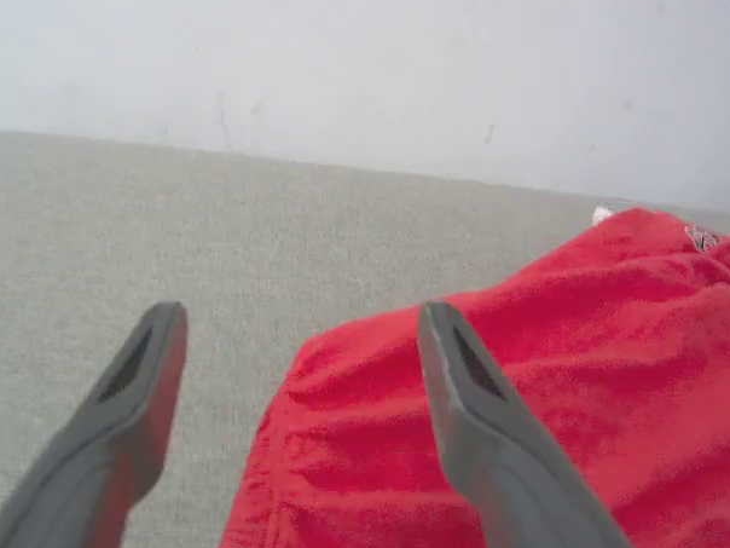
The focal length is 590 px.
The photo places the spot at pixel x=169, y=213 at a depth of 34.4 centimetres.
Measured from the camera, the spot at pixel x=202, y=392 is 23.3 centimetres away.
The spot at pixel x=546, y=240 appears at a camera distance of 38.6 centimetres.
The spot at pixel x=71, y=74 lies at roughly 54.0 centimetres from the camera.
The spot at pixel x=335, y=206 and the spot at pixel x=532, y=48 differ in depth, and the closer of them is the spot at pixel x=335, y=206.
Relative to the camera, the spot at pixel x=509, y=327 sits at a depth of 23.6 centimetres.
